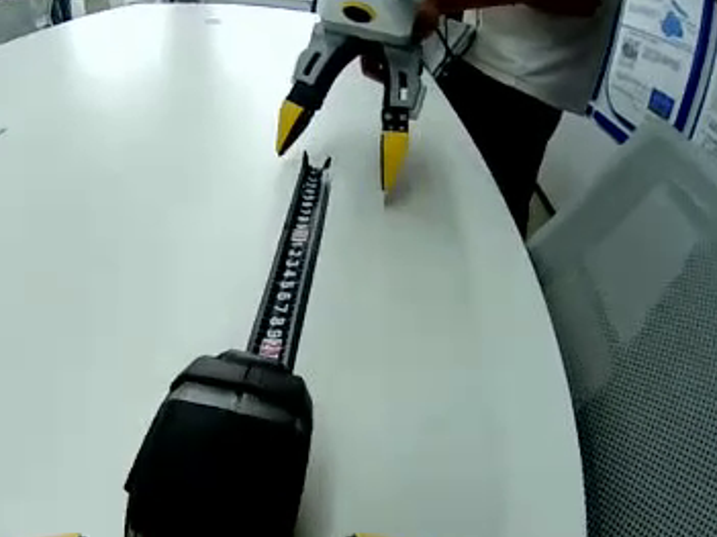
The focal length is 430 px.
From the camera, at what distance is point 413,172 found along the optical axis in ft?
1.448

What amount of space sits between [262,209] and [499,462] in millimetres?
238

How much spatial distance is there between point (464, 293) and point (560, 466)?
13.8cm

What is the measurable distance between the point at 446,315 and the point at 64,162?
13.82 inches

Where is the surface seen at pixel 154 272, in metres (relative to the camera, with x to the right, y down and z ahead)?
(-0.124, 0.000, 0.242)

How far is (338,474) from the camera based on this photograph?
179mm

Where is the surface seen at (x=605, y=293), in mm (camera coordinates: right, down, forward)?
(245, 12, 371)

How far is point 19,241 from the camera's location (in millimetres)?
233

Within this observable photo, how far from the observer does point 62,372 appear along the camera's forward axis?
17.3 centimetres

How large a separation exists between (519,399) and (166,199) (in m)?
0.286

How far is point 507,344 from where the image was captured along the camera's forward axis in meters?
0.280

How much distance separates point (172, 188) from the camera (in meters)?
0.316

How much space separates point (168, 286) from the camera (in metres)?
0.236

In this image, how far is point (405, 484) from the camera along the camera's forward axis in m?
0.184

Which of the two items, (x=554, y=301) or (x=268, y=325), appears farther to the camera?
(x=554, y=301)

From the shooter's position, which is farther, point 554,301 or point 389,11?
point 554,301

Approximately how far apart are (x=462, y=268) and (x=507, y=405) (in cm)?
12.0

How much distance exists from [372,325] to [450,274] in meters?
0.092

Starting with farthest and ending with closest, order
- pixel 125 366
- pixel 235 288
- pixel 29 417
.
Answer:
pixel 235 288 → pixel 125 366 → pixel 29 417

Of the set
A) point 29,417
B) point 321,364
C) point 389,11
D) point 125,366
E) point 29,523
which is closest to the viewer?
point 29,523

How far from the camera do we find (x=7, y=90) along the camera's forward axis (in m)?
0.470

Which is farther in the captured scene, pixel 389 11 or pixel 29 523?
pixel 389 11

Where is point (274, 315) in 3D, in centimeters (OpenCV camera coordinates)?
(-4.8, 2.7, 24.0)
